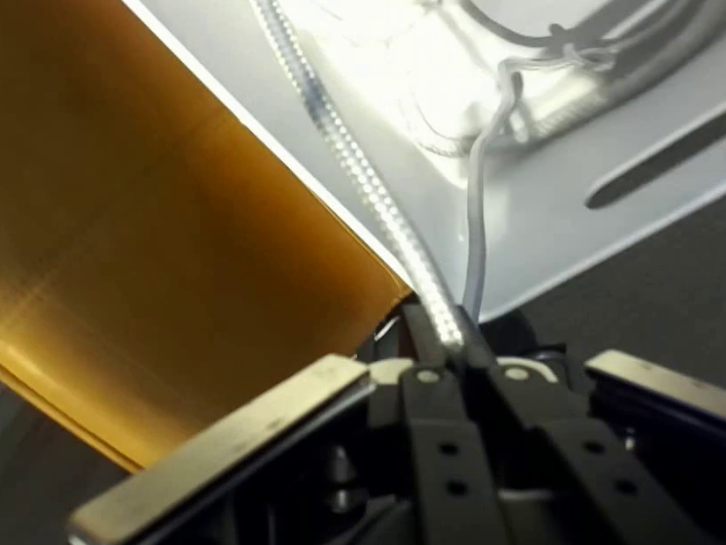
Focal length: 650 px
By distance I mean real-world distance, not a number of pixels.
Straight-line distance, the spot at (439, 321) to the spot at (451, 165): 37.0 cm.
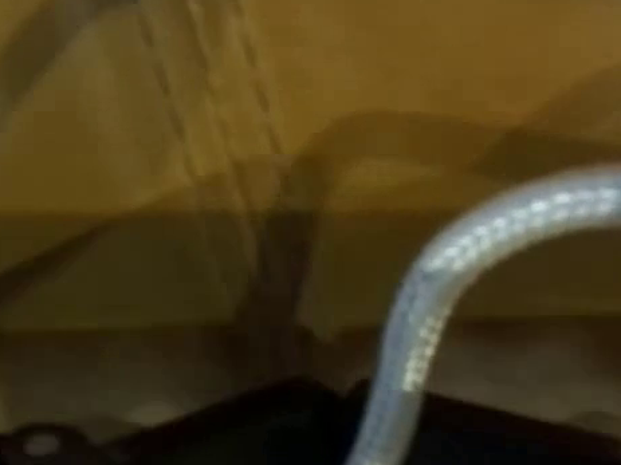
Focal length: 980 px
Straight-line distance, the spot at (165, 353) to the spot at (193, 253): 1.7 cm.
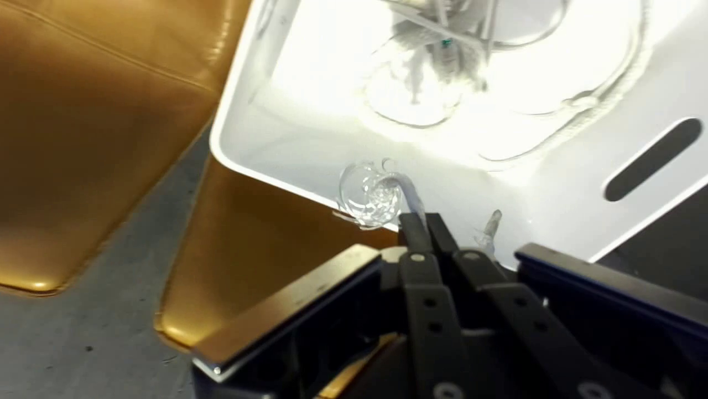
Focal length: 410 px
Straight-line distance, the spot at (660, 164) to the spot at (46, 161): 55.3 cm.
